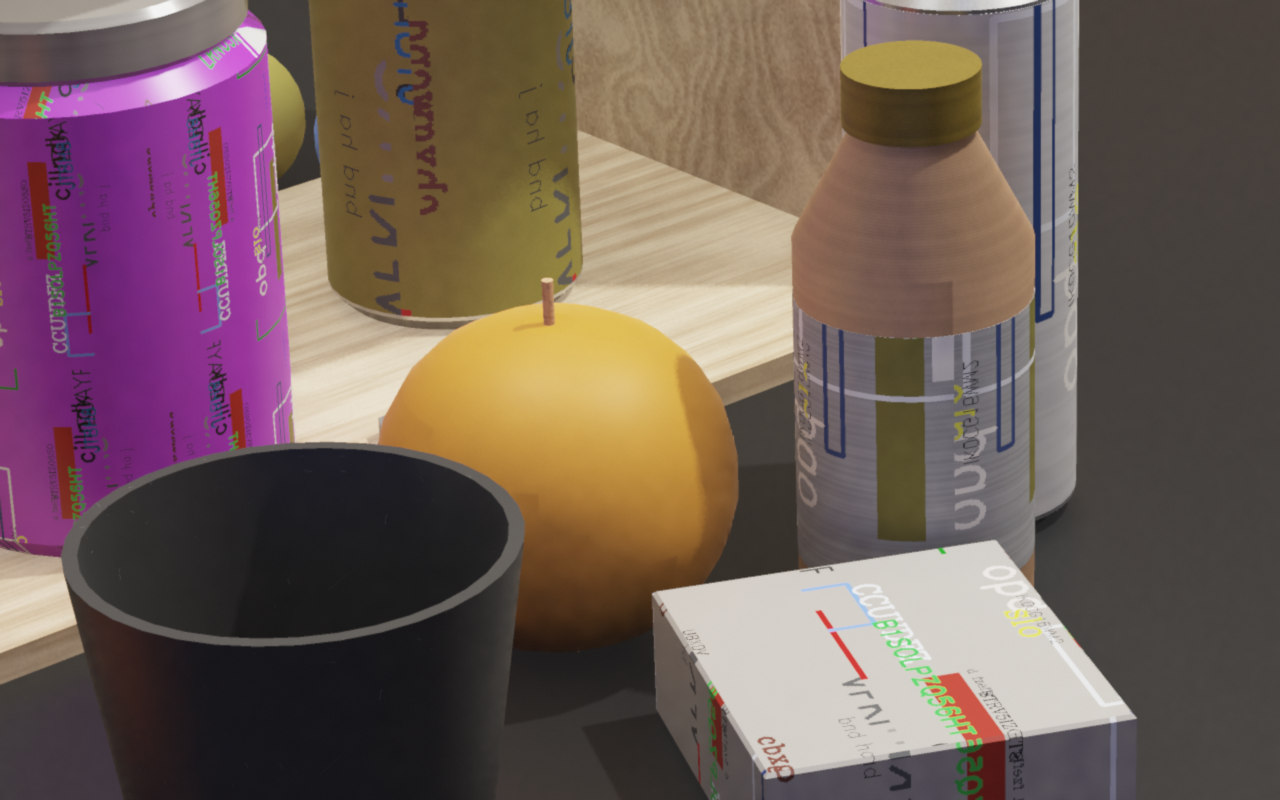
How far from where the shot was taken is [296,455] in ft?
2.83

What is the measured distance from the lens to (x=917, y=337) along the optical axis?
3.061 feet

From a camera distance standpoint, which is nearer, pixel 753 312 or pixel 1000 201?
pixel 1000 201

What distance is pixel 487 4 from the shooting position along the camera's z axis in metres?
1.08

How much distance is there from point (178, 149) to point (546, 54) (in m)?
0.15

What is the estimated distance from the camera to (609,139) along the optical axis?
1236 mm

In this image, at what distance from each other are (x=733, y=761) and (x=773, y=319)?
25.3cm

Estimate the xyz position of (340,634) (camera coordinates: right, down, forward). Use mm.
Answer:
(-53, 42, 789)

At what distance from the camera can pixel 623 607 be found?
37.17 inches

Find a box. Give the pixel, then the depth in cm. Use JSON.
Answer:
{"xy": [888, 686], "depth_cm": 89.1}

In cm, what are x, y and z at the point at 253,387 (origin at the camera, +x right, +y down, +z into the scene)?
(-8.8, -0.3, 100.7)

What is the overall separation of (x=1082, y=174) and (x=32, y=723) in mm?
393

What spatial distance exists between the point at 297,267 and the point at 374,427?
10.6cm

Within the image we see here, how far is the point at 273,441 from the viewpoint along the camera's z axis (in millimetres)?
1019

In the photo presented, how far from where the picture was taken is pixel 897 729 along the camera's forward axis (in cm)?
87.4

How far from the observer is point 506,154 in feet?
3.61

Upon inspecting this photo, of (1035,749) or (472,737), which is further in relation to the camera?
(1035,749)

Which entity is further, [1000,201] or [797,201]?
[797,201]
